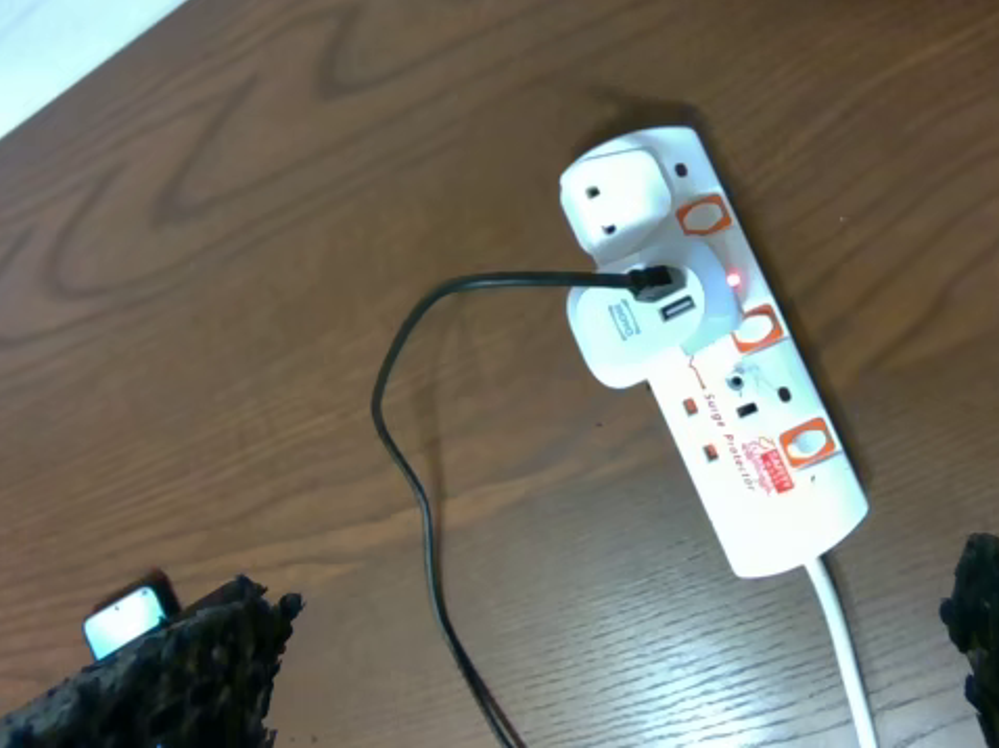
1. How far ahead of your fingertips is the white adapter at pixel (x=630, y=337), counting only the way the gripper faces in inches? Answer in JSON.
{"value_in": 7.3}
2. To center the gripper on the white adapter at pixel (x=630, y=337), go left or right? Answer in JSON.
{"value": "right"}
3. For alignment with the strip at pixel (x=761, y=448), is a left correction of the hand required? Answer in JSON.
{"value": false}
